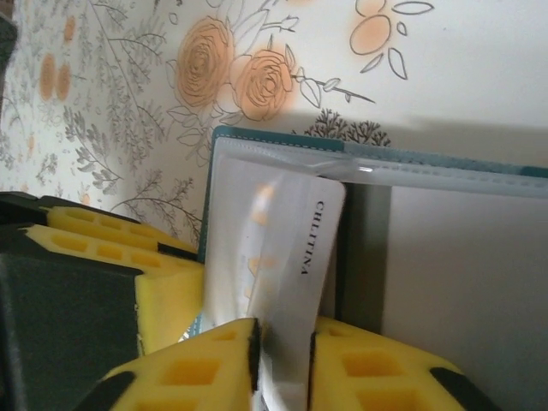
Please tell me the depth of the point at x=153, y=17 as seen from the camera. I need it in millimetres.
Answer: 175
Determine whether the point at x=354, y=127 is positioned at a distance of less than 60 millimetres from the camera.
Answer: No
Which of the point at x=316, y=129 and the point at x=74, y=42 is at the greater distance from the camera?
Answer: point at x=74, y=42
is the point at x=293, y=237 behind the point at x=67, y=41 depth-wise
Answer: No
